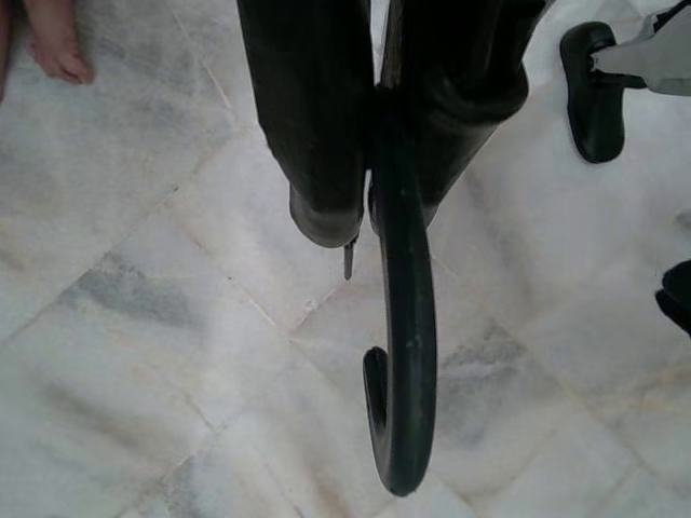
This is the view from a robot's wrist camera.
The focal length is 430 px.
pixel x=112, y=359 / pixel x=81, y=356 distance (centimeters): 5
pixel x=550, y=93 / pixel x=32, y=360 distance (centimeters): 91
pixel x=667, y=453 / pixel x=279, y=267 distance (centimeters): 70
pixel x=279, y=267 depth from viewpoint (centimeters): 68
pixel x=112, y=359 depth value (centimeters): 71
pixel x=667, y=453 camera distance (centimeters): 70
pixel x=81, y=356 camera depth (centimeters): 71
